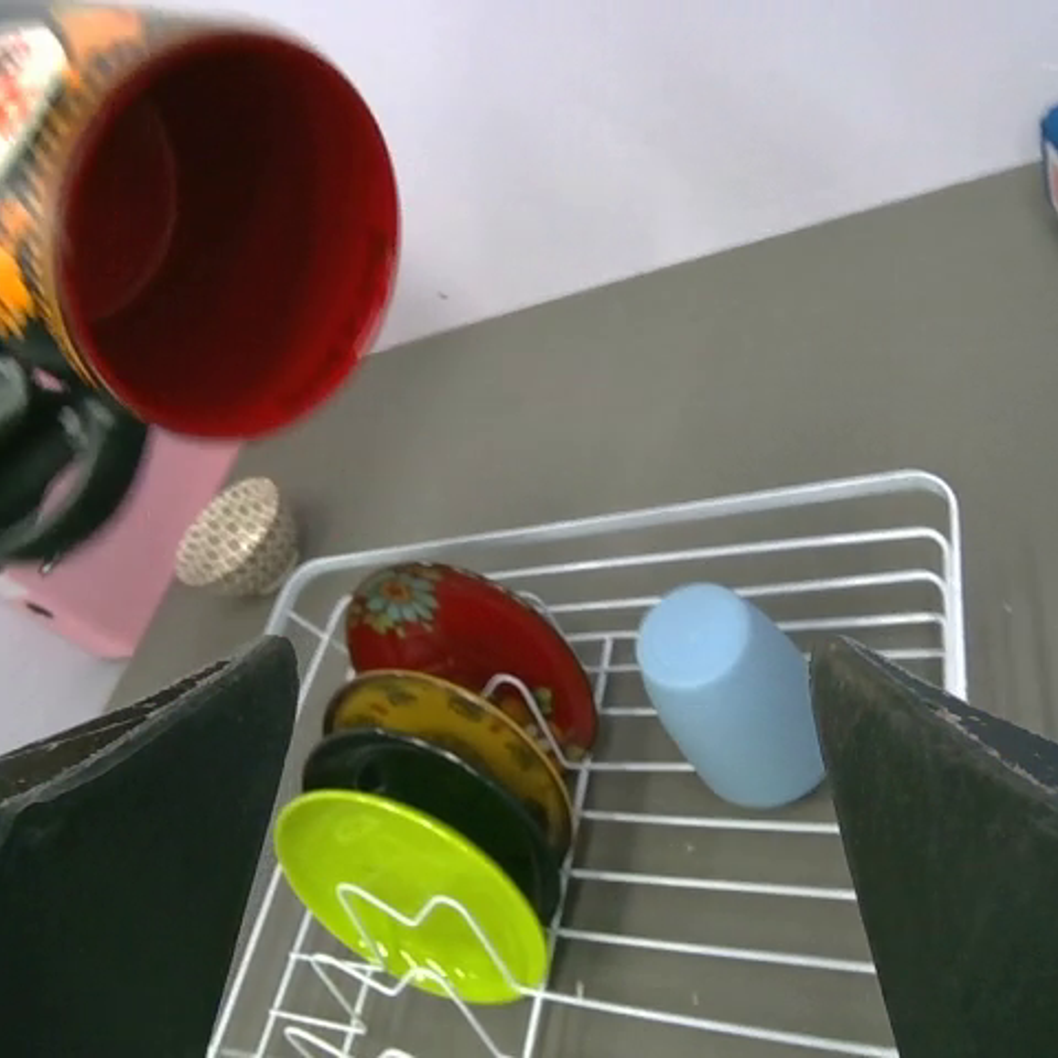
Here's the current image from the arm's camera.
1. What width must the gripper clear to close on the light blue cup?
The light blue cup: about 2.6 inches.
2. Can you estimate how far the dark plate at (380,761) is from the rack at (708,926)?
7.0 inches
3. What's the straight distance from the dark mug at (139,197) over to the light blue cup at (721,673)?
That's roughly 10.6 inches.
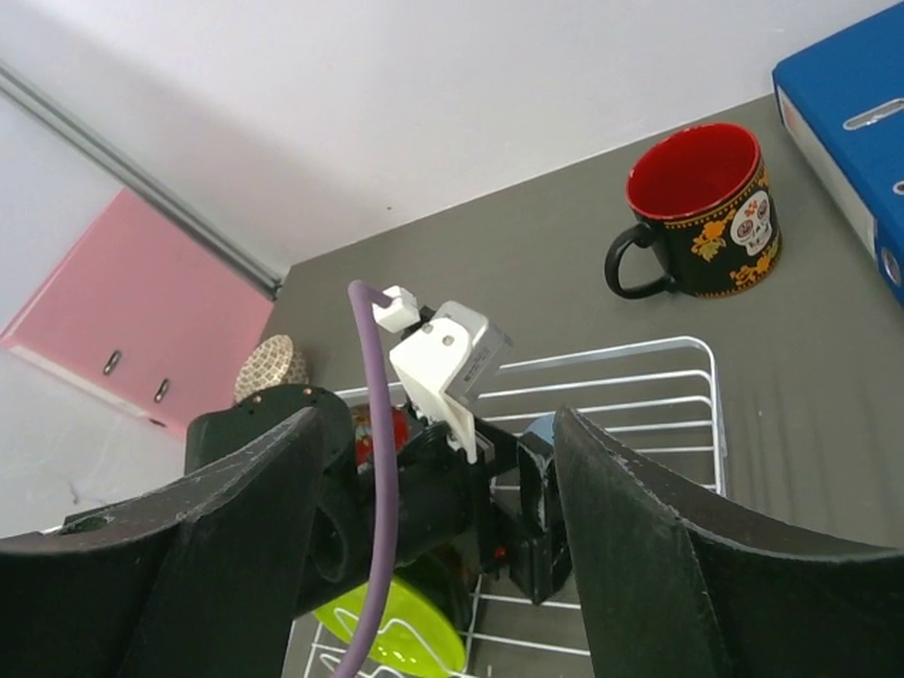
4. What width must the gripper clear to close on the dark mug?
The dark mug: about 4.4 inches.
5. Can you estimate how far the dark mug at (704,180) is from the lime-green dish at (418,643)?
17.9 inches
